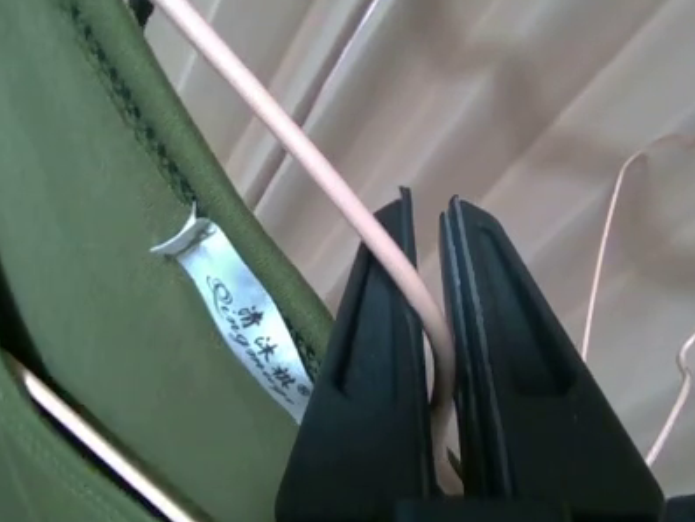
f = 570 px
Q1. Could you estimate how far the spot at [662, 354] is from the camera in metres? Roughly is fine.
A1. Relative to the camera, the spot at [662, 354] sits at a depth of 0.64 m.

Q2. How far from the camera would you say the spot at [676, 391] is in metres? Roughly is fine.
A2. By my estimate, the spot at [676, 391] is 0.65 m from the camera.

Q3. Estimate the camera's range to the spot at [674, 389]. Measure in metres. Roughly is fine.
A3. Along the camera's viewing axis, the spot at [674, 389] is 0.65 m out.

Q4. The spot at [273, 190] further away than the spot at [426, 139]?
A4. yes

Q5. How long would a straight line from the spot at [273, 190] to the spot at [676, 391] be in metres? Roughly is fine.
A5. The Euclidean distance from the spot at [273, 190] to the spot at [676, 391] measures 0.60 m.

